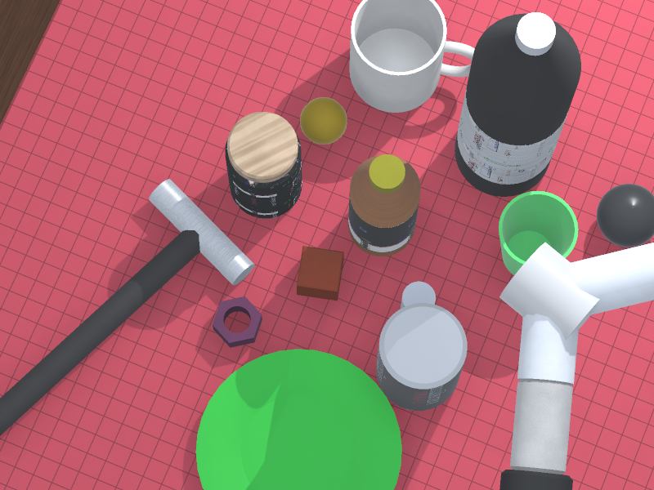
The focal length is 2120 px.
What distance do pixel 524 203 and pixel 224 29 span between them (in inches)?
13.13

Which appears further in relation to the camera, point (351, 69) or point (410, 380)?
point (351, 69)

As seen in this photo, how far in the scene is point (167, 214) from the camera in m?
1.901

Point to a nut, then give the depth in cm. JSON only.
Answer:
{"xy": [235, 307], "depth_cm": 188.3}

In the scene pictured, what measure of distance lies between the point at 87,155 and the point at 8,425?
0.853ft

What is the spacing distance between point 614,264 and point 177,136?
459mm

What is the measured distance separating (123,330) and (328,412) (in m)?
0.197

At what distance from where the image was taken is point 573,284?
5.528 feet

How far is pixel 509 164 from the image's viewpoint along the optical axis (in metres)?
1.830

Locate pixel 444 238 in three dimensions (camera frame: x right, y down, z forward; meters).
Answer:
(0.106, -0.006, 1.917)

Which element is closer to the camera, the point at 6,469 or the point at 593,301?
the point at 593,301

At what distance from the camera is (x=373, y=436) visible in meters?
1.860

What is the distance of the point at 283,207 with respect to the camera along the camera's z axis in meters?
1.893

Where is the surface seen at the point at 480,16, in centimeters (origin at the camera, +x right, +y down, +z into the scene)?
(14.2, -21.2, 197.1)

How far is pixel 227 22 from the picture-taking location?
1.969 m

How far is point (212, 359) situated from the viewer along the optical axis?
188.7 cm

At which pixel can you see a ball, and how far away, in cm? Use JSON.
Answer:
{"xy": [323, 120], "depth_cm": 190.1}

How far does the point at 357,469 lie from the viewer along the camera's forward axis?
1857mm
